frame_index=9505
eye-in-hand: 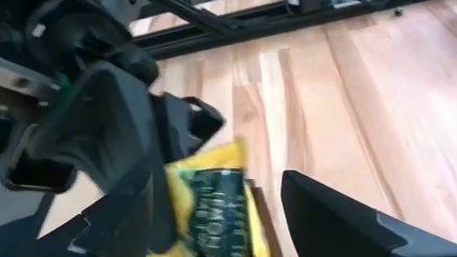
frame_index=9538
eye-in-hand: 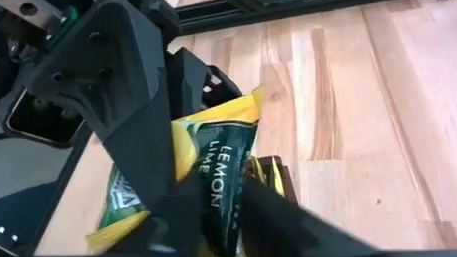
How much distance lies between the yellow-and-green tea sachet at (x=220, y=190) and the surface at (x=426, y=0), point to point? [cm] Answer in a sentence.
The direct distance between the yellow-and-green tea sachet at (x=220, y=190) and the surface at (x=426, y=0) works out to 49.7 cm.
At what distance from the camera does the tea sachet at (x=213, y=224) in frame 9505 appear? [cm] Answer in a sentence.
The estimated depth of the tea sachet at (x=213, y=224) in frame 9505 from the camera is 11.5 cm.
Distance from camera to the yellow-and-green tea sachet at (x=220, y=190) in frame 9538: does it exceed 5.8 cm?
yes
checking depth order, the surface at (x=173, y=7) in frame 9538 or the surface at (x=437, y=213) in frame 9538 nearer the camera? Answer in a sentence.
Checking the surface at (x=173, y=7) in frame 9538 against the surface at (x=437, y=213) in frame 9538, the one with less depth is the surface at (x=437, y=213) in frame 9538.
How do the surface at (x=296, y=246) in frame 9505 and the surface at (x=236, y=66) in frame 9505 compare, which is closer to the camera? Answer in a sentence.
The surface at (x=296, y=246) in frame 9505 and the surface at (x=236, y=66) in frame 9505 differ in depth, and the closer of them is the surface at (x=296, y=246) in frame 9505.
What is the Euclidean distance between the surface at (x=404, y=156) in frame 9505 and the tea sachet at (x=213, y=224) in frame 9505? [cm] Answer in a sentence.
The distance from the surface at (x=404, y=156) in frame 9505 to the tea sachet at (x=213, y=224) in frame 9505 is 27.5 cm.
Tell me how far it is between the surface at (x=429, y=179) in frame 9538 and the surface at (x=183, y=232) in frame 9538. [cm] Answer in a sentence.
The distance separating the surface at (x=429, y=179) in frame 9538 and the surface at (x=183, y=232) in frame 9538 is roughly 29.0 cm.
